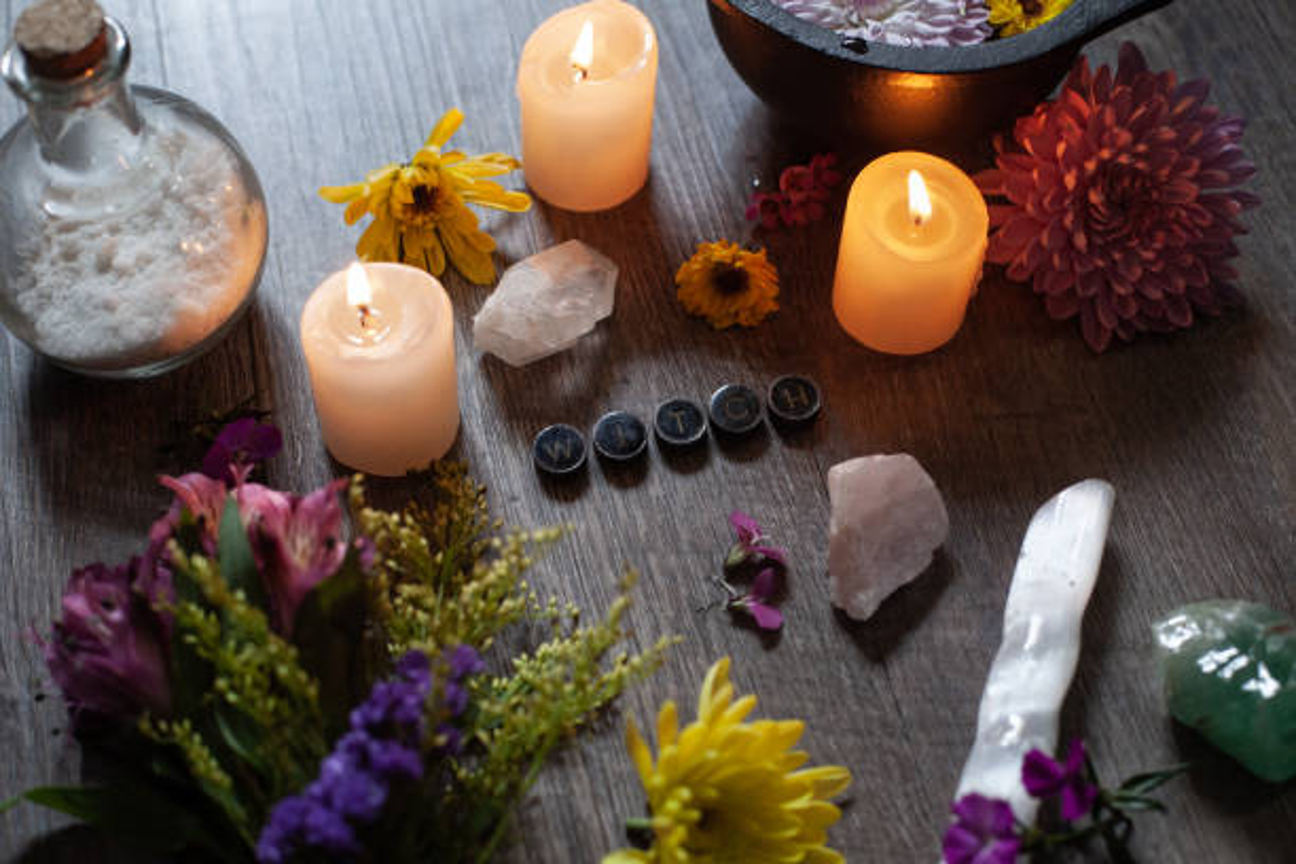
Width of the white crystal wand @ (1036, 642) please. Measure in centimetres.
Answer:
1.8 centimetres
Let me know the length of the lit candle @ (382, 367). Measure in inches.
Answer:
2.1 inches
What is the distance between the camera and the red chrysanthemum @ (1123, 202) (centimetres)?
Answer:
56.6 centimetres
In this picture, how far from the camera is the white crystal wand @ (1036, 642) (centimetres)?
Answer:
51.5 centimetres
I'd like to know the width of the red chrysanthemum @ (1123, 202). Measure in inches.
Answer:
2.9 inches
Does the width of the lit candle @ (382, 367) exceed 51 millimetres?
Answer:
No
